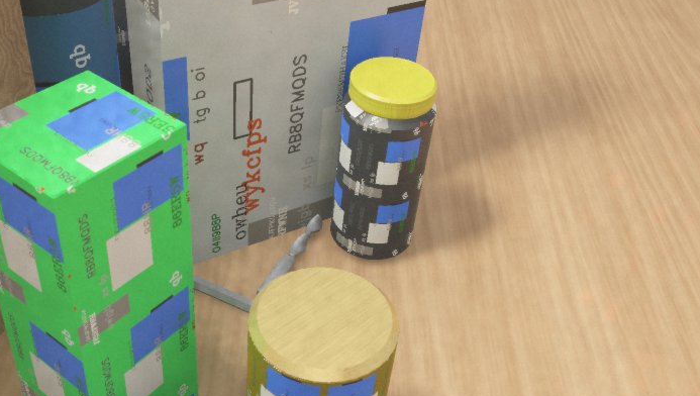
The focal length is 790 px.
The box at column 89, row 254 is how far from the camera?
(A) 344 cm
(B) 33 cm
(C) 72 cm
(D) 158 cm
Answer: (B) 33 cm
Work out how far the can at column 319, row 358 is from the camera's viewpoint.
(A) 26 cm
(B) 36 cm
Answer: (B) 36 cm
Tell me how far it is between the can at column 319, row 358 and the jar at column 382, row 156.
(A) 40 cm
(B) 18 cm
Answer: (B) 18 cm
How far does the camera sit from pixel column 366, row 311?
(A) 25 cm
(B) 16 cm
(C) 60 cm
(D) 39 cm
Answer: (D) 39 cm
